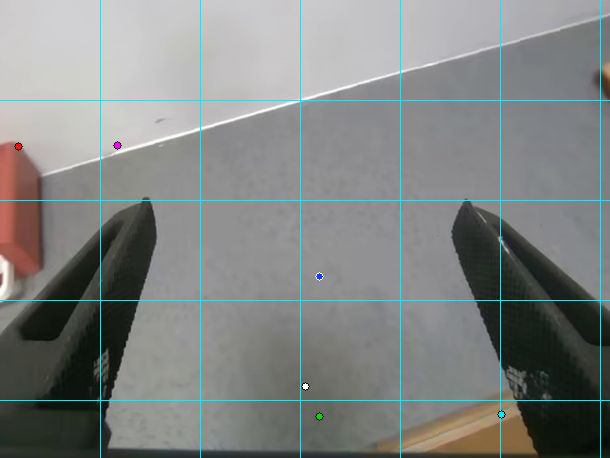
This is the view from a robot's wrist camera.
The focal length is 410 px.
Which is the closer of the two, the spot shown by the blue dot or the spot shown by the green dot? spot shown by the green dot
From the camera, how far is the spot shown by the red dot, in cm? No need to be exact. 62
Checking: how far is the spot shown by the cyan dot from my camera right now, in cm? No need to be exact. 43
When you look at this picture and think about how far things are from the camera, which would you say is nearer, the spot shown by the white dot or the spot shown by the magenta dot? spot shown by the white dot
